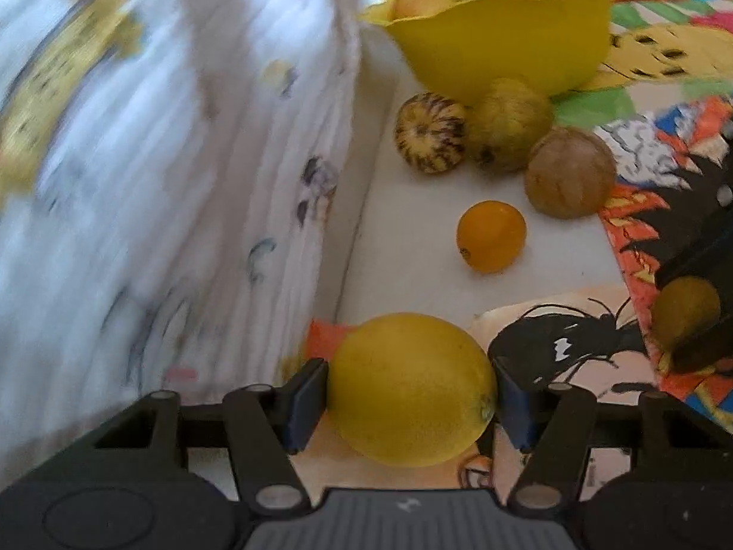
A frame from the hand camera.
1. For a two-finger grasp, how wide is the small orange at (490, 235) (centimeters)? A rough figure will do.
3 centimeters
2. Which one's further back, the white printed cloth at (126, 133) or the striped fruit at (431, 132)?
the striped fruit
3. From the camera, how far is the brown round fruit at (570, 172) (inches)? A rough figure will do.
8 inches
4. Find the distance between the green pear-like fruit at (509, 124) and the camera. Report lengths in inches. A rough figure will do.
9 inches
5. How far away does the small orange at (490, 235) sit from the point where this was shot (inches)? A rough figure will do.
8 inches
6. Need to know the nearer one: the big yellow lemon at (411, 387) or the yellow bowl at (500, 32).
the big yellow lemon
